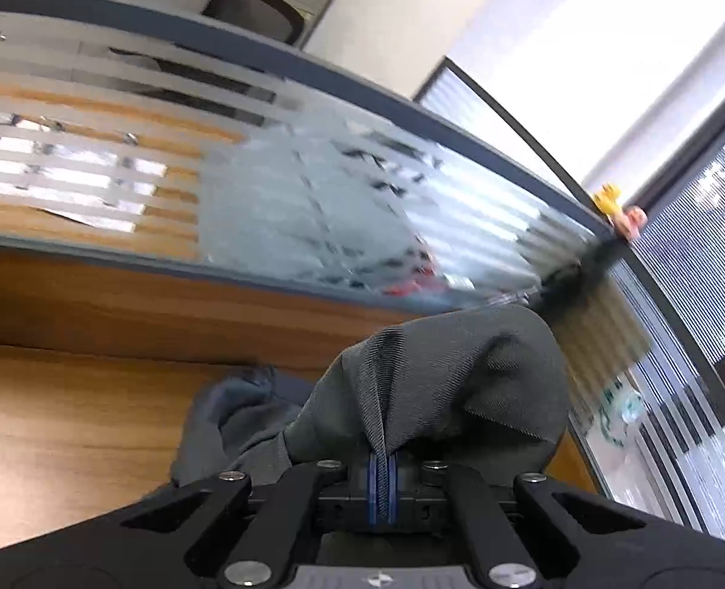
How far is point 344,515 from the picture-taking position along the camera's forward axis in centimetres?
8.9

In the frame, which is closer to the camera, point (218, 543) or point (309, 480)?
point (218, 543)

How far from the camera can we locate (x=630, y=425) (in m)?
0.510

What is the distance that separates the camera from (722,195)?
115.0 cm

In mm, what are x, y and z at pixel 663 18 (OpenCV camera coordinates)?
(978, -966, 1048)

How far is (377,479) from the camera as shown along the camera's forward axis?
0.099 m

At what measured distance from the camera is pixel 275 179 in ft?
1.203

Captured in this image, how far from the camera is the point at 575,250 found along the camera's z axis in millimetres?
560

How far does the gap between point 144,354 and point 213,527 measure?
449mm

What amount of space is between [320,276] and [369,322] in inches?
3.94

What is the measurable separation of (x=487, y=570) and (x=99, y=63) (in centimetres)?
34.1

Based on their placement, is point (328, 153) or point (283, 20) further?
point (283, 20)

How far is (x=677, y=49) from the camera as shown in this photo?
1.145 metres

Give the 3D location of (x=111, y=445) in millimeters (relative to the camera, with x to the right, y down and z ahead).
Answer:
(-249, 142, 374)

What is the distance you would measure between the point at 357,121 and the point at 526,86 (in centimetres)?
116.7

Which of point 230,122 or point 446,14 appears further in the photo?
point 446,14

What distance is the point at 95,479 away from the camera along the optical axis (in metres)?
0.342
